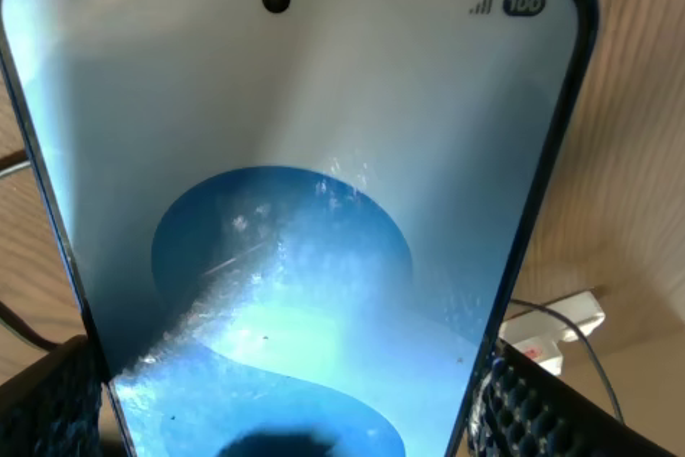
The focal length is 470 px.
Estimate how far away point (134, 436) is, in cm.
9.7
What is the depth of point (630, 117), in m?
0.23
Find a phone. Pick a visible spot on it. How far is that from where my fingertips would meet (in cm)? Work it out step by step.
Where the fingertips would meet: at (287, 363), depth ≈ 9.5 cm
Phone: at (293, 105), depth ≈ 6.3 cm
Forward = object depth − fingertip depth = 6.3 − 9.5 = -3.2 cm
Right of the fingertips ≈ 0.1 cm
Down from the fingertips ≈ -4.6 cm
Total distance = √(forward² + right² + down²) = √((-3.2)² + 0.1² + (-4.6)²) = 5.6 cm
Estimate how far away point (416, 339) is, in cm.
8.0
